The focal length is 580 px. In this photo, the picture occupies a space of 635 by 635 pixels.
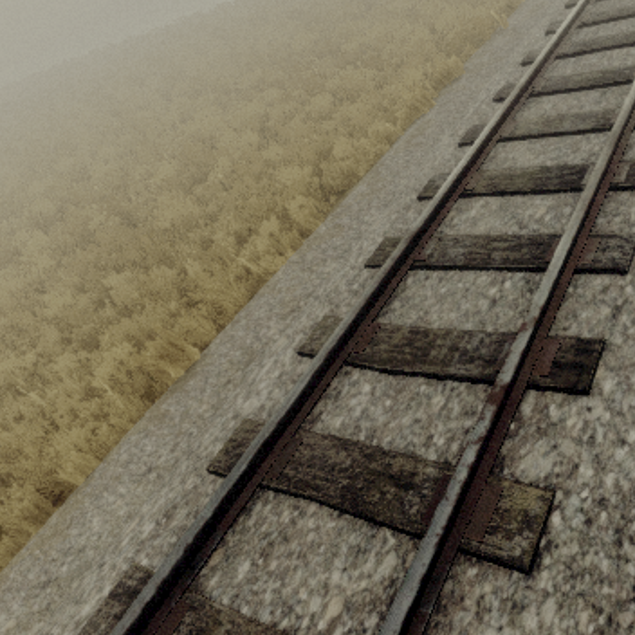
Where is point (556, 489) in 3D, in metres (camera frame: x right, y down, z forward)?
(1.37, 0.98, 3.11)

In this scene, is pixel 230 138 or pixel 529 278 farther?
pixel 230 138

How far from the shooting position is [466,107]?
835 centimetres

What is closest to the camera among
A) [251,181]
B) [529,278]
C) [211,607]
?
[211,607]

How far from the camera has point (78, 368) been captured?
301 inches

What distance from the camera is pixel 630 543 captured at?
2.78 metres

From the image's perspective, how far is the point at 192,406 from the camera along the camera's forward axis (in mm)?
5485

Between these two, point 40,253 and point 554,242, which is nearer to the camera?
point 554,242

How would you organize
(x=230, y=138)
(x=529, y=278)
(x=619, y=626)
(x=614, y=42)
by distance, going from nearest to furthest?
1. (x=619, y=626)
2. (x=529, y=278)
3. (x=614, y=42)
4. (x=230, y=138)

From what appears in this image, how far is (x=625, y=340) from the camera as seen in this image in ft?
12.0

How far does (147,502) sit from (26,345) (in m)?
4.46

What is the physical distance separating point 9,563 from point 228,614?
2582mm

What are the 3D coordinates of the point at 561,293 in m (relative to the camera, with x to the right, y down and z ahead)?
(1.88, -0.19, 4.17)

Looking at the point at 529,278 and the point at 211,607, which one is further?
the point at 529,278

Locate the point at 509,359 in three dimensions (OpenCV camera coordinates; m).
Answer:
(1.29, 0.28, 3.69)

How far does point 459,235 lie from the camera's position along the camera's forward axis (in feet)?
17.8

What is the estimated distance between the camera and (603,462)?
3104 millimetres

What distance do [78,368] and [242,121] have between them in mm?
7391

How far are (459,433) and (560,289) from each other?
56.6 inches

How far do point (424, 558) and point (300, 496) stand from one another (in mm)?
1166

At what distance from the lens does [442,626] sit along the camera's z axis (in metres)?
2.85

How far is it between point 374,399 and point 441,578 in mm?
1551
